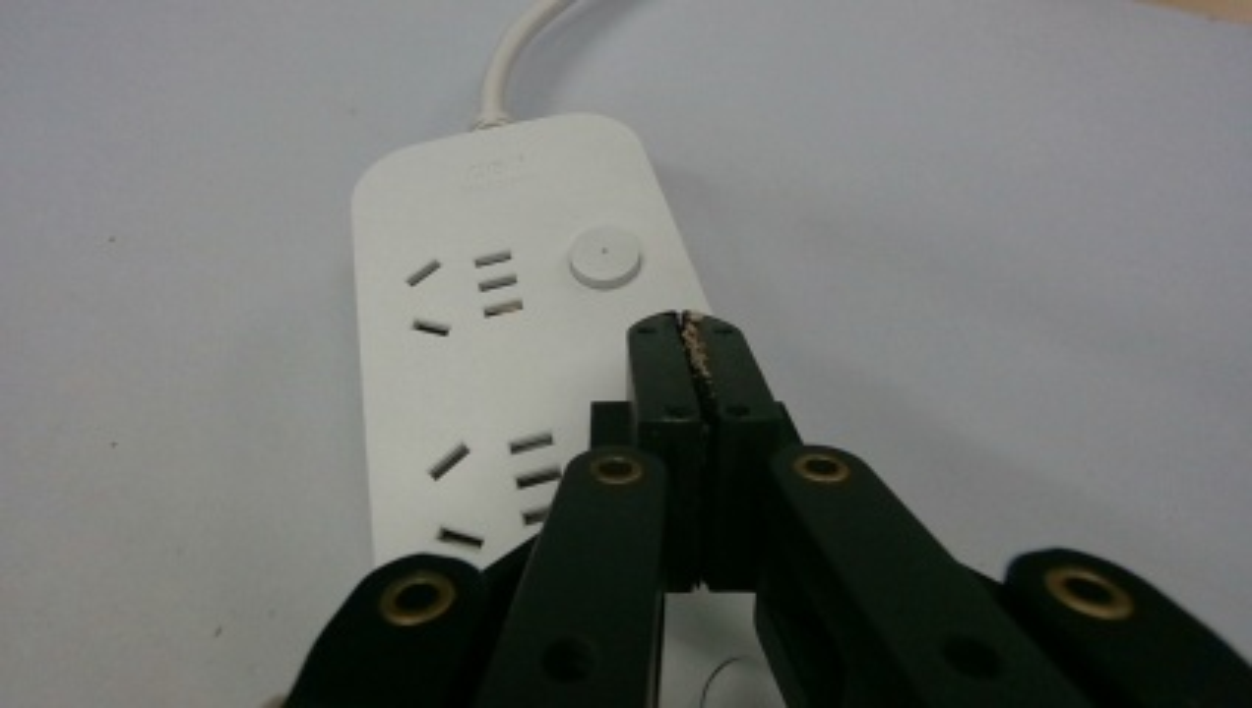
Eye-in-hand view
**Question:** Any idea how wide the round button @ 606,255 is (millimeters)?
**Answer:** ~14 millimeters

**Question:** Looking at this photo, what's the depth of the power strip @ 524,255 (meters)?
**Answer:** ~0.13 meters

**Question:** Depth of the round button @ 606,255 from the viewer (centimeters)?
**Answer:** ~13 centimeters

